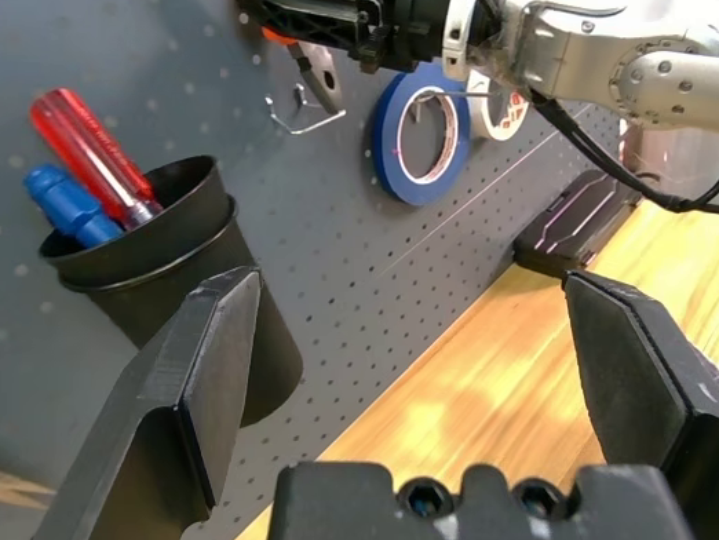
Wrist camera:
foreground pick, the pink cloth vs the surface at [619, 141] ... not visible
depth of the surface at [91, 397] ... 12.8 inches
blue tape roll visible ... yep
